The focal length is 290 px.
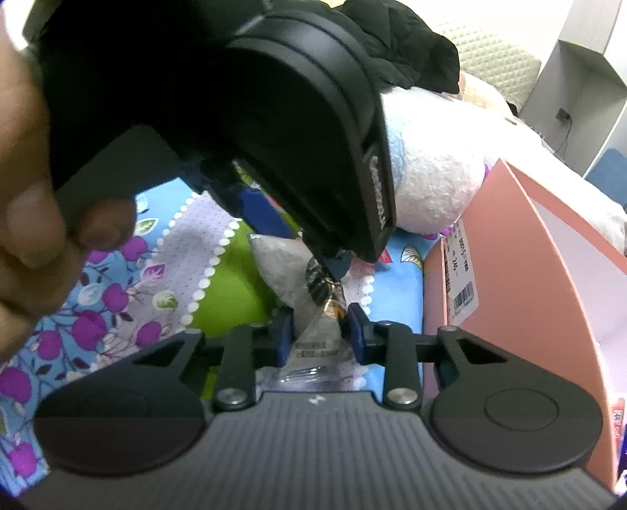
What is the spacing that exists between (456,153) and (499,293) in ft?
0.475

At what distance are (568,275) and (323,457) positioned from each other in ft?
0.373

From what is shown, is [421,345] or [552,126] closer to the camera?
[421,345]

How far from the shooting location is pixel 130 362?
2.40 inches

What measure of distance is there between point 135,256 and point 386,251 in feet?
0.652

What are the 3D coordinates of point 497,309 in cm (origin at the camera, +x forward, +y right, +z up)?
(12.7, 9.2, -3.5)

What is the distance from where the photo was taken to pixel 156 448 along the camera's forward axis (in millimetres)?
36

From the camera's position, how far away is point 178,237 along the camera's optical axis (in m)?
0.199

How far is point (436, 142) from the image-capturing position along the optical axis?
0.230m

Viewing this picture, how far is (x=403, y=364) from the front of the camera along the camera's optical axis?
7.1 cm

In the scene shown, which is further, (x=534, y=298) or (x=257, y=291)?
(x=257, y=291)

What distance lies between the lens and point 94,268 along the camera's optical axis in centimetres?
15.7

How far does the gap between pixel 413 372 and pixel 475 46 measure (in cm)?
186.7

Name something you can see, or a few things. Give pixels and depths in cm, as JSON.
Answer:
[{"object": "box wall", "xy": [510, 275], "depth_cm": 12.8}]

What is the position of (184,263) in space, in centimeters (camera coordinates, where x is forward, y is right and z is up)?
(18.5, -9.2, -1.5)

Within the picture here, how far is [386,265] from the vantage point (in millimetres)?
234

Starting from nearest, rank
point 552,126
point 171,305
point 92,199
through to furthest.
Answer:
point 92,199, point 171,305, point 552,126

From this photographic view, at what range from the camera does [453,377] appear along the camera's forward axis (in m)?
0.065
